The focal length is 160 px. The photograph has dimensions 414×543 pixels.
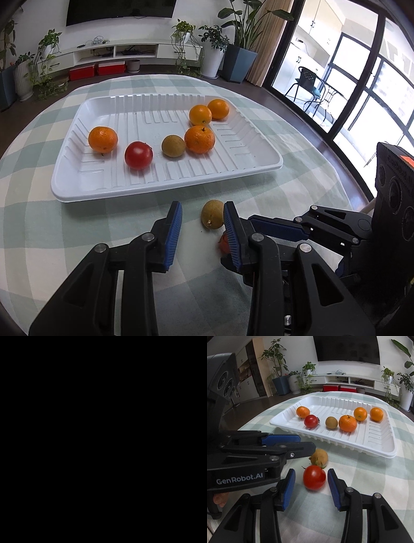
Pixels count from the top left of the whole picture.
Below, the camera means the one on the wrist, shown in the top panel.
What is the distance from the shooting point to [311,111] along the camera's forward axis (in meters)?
2.094

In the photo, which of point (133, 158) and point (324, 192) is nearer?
point (133, 158)

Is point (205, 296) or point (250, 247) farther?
point (205, 296)

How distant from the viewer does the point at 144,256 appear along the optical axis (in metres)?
0.062

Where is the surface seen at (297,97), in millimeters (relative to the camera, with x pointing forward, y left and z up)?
(2158, -1478, 1140)

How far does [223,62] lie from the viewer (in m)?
1.797

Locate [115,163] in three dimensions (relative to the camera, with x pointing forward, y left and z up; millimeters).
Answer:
(161, 102, 5)

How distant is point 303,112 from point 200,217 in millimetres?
2341

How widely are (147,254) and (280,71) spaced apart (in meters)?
2.766

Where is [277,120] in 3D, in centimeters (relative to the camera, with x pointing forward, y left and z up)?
(35.8, -17.1, 11.4)

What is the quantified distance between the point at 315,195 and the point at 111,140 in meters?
0.294

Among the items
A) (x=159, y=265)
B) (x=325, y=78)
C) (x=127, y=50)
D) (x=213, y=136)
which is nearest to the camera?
(x=159, y=265)

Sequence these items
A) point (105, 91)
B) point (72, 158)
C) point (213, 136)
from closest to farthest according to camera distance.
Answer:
point (72, 158), point (213, 136), point (105, 91)

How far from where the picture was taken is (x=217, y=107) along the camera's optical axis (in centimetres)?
25.8

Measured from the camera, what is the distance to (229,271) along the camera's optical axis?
0.395 ft

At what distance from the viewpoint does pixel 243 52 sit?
1560 mm

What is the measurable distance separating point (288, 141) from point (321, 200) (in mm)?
141

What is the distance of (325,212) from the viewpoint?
0.115 meters

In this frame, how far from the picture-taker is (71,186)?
0.111m

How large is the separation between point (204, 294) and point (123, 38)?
211.7cm

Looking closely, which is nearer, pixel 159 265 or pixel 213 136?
pixel 159 265

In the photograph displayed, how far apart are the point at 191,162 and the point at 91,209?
0.124 m

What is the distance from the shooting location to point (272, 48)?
5.370 ft
